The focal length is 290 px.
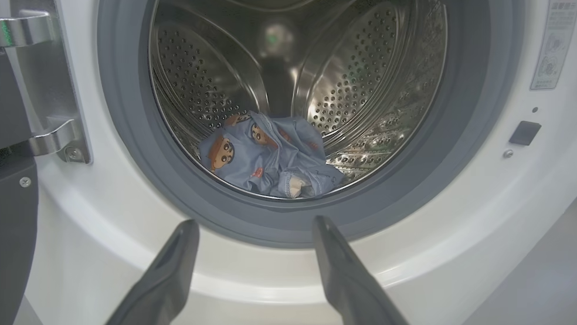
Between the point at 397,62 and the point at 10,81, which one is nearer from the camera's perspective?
the point at 10,81

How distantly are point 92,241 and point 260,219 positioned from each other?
0.553ft

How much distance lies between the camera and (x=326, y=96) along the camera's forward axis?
597 mm

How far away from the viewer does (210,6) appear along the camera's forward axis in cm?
45.2

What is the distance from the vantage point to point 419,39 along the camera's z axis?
0.510 metres

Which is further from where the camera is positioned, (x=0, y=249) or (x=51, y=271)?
(x=51, y=271)

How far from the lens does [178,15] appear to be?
1.479 feet

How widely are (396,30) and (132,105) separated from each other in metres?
0.483

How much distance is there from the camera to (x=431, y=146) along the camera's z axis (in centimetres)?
29.4

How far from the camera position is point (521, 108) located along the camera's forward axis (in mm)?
257

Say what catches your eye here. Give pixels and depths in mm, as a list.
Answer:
- steel drum (358, 75): 579 mm

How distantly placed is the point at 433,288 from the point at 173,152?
340mm

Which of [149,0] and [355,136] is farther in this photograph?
[355,136]

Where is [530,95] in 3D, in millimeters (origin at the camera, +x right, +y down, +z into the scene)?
(201, -55, 251)

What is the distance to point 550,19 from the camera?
0.219 metres

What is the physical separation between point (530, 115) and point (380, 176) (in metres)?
0.143

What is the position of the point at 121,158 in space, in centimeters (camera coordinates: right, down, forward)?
(-14.2, -0.3, 23.4)

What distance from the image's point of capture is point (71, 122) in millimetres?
206
